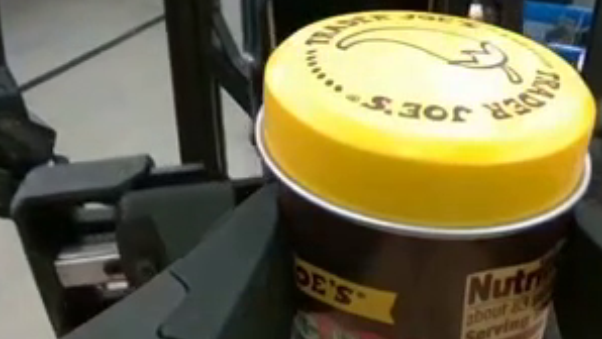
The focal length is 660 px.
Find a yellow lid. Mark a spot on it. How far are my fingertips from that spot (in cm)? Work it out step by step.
Where the fingertips would meet: at (428, 222), depth ≈ 10.9 cm
Yellow lid: at (431, 114), depth ≈ 8.0 cm
Forward = object depth − fingertip depth = 8.0 − 10.9 = -2.9 cm
Right of the fingertips ≈ -0.2 cm
Down from the fingertips ≈ -1.8 cm
Distance = √(forward² + right² + down²) = √((-2.9)² + (-0.2)² + (-1.8)²) = 3.4 cm
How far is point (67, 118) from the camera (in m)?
2.753
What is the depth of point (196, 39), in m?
0.578
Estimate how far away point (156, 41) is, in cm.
364.3
